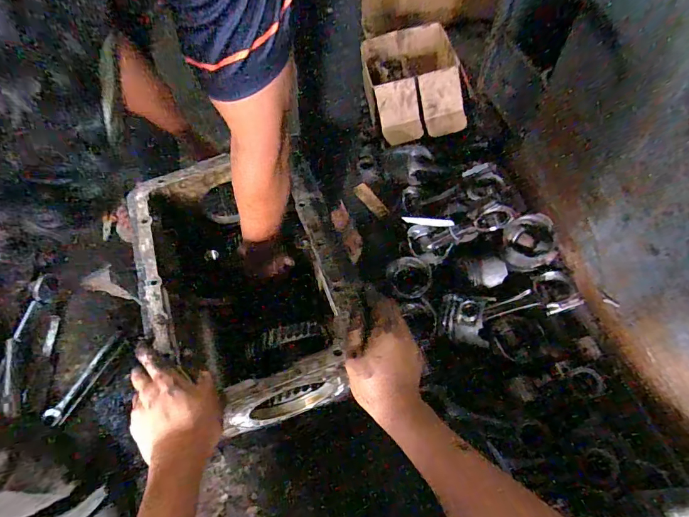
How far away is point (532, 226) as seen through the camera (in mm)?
793

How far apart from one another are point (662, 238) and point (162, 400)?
699mm

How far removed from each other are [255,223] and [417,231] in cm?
42.9

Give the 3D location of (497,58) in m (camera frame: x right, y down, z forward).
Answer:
(0.356, -0.464, 0.966)

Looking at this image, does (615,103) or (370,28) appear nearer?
(615,103)

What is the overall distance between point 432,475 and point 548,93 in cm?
73.9

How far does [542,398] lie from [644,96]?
488 mm

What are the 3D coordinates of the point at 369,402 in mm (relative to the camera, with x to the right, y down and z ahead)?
(26, 147, 415)

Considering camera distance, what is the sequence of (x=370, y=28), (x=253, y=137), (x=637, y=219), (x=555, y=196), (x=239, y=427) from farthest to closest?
1. (x=370, y=28)
2. (x=555, y=196)
3. (x=637, y=219)
4. (x=239, y=427)
5. (x=253, y=137)

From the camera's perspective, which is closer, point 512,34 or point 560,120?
point 560,120

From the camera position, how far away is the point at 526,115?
88.3cm

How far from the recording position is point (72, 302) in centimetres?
87.0

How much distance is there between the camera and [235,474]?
70.0cm

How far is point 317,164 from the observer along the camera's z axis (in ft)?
3.500

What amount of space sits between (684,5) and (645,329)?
1.502 feet

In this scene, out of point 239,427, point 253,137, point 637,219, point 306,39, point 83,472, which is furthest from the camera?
point 306,39

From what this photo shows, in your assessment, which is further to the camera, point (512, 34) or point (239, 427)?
point (512, 34)

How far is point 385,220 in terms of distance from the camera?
988 millimetres

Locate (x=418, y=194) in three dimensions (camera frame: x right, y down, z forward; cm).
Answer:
(16.6, -14.2, 92.8)

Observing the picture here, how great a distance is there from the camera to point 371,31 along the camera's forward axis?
4.169 ft

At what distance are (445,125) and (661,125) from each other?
48.5cm

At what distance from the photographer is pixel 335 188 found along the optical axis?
41.53 inches

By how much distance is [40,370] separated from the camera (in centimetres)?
78.4
